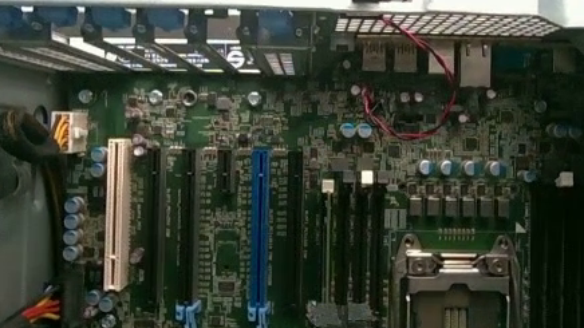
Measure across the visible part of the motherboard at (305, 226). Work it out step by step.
Real size ≈ 27.6 cm
Endpoints: (65, 243), (531, 211)
Size in pixels = √((531 − 65)² + (243 − 211)²) = 467 px
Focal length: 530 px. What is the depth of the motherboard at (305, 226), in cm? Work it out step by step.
Distance = focal length × real size / size in pixels = 530 × 27.6 / 467 = 31.3 cm
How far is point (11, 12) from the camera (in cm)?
19.5
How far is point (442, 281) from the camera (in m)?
0.306
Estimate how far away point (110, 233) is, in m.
0.299
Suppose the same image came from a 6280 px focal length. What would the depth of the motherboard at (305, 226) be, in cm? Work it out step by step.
Distance = focal length × real size / size in pixels = 6280 × 27.6 / 467 = 371.2 cm
